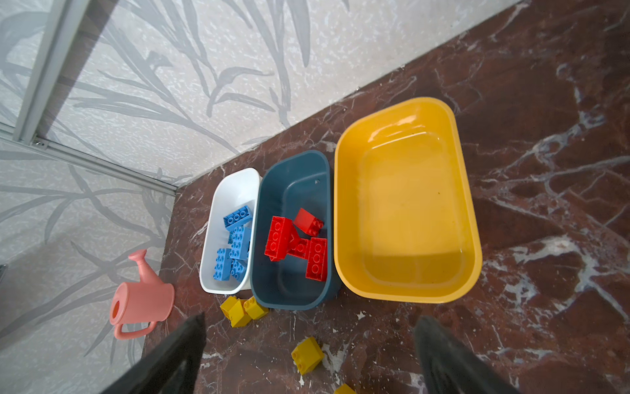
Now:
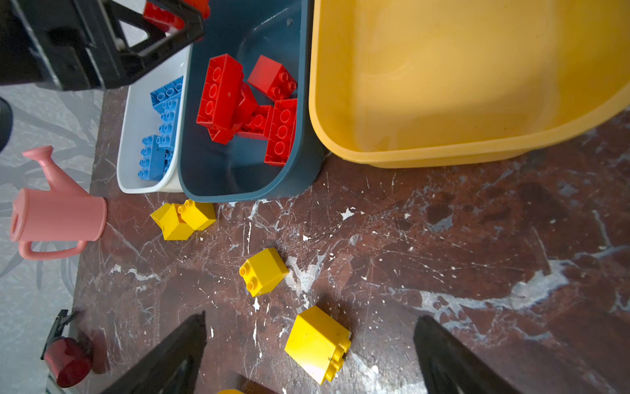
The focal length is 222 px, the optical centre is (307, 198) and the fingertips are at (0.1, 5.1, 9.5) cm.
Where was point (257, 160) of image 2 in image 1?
[298, 270]
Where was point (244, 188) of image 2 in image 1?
[292, 294]
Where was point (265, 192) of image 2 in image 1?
[312, 306]
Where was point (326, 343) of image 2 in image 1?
out of view
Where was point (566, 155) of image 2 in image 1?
[475, 290]
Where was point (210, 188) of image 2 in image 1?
[268, 292]
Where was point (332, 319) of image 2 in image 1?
[356, 393]
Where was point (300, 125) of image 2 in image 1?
[329, 266]
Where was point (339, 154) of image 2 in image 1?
[353, 291]
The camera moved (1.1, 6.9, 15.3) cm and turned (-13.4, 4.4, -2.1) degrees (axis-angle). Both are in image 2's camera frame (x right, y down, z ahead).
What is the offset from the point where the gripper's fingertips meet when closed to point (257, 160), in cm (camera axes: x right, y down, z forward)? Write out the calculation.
Same point in image 1: (298, 270)
Lens distortion: small, but non-square pixels can throw off triangulation
Estimated depth ≈ 27.4 cm
Right of the camera ≈ -6.2 cm
Down from the camera ≈ -4.4 cm
Offset = (right, down, depth) - fingertips = (-6.2, -4.4, 27.4) - (0.1, 5.1, 9.5) = (-6.3, -9.5, 17.9) cm
Between the fingers? no
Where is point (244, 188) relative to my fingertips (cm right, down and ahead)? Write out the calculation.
Same point in image 1: (292, 294)
Lens distortion: small, but non-square pixels can throw off triangulation
Estimated depth ≈ 27.7 cm
Right of the camera ≈ -7.8 cm
Down from the camera ≈ -1.1 cm
Offset = (right, down, depth) - fingertips = (-7.8, -1.1, 27.7) - (0.1, 5.1, 9.5) = (-7.9, -6.2, 18.2) cm
Between the fingers? no
